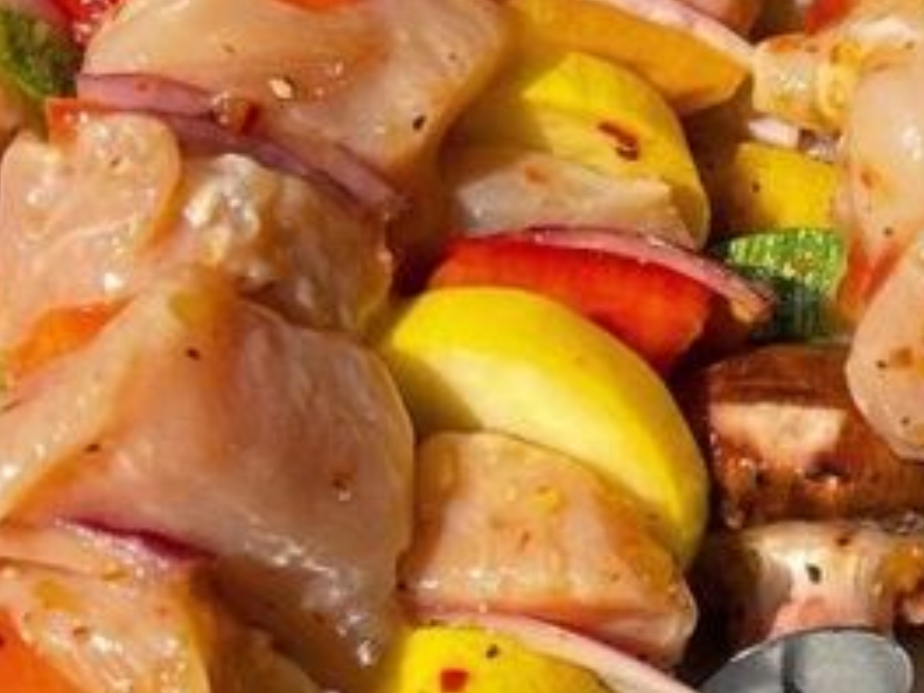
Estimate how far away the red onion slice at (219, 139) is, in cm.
33.6
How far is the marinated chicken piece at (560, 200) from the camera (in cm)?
36.6
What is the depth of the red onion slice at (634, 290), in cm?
35.6
